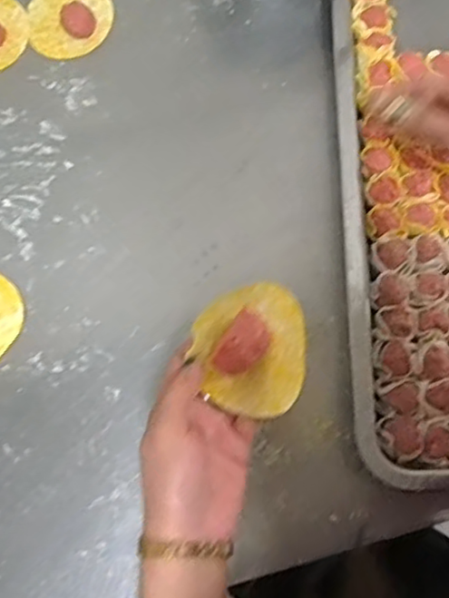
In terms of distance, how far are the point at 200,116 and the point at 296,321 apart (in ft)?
0.844

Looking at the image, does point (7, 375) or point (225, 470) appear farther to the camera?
point (7, 375)

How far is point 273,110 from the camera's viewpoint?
22.95 inches

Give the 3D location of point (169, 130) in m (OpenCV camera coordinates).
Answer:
(-0.051, -0.156, 0.587)

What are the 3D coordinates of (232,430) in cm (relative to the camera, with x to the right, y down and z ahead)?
(0.6, 8.3, 41.0)

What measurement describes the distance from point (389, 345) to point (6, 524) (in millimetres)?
329

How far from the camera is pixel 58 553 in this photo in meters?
0.505

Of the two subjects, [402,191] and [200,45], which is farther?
[200,45]

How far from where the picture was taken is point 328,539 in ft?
1.621

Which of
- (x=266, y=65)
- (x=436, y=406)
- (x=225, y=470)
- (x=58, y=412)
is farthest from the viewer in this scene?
(x=266, y=65)

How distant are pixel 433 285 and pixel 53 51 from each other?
415mm

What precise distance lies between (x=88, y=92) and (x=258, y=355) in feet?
1.130

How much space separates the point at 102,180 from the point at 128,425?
21.8cm

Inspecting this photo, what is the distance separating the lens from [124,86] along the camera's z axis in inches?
23.62

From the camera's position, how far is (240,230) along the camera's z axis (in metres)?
0.561

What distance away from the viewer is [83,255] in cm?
56.1

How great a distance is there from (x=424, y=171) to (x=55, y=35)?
37.2cm

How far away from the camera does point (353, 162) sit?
1.718 ft

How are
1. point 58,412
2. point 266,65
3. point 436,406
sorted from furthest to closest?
point 266,65 → point 58,412 → point 436,406

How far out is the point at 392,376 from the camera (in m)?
0.497

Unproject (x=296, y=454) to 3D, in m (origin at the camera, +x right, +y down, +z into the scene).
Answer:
(0.058, 0.123, 0.515)

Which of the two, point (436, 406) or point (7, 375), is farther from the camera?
point (7, 375)

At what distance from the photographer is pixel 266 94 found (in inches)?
23.12
